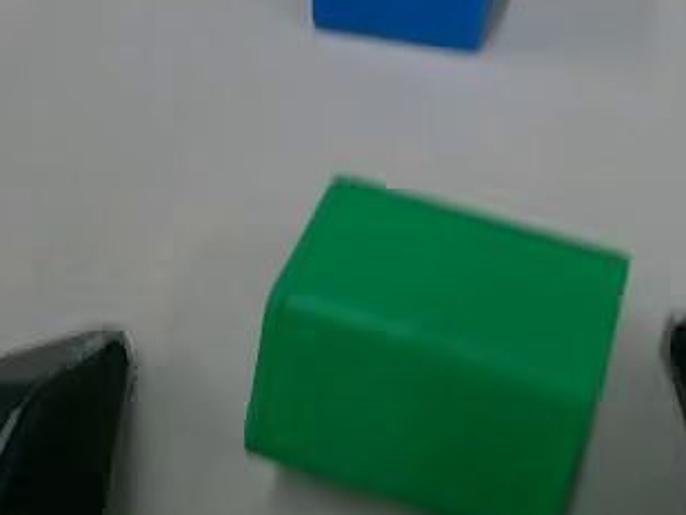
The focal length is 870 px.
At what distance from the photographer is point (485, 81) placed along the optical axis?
0.142 m

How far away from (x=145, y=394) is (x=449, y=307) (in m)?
0.041

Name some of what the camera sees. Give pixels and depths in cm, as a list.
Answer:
- green block (431,360): 7.6 cm

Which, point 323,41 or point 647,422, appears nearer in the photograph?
point 647,422

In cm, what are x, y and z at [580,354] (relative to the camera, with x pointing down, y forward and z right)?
(0.9, 7.7, 2.1)

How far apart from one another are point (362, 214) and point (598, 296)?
0.024m

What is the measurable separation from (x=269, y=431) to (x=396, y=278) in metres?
0.019

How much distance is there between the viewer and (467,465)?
7.8cm

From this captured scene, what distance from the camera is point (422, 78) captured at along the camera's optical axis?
14.1cm

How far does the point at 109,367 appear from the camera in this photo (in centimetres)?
9.4

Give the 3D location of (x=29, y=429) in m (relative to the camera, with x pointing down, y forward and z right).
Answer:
(0.014, 0.070, -0.026)

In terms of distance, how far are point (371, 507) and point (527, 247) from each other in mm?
33

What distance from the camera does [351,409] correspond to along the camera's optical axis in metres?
0.080

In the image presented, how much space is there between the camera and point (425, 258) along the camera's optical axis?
8.4 cm

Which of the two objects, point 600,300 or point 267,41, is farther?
point 267,41

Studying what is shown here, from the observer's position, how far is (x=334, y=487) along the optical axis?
0.312 ft

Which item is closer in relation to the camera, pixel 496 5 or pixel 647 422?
pixel 647 422

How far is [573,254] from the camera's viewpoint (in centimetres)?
8.6
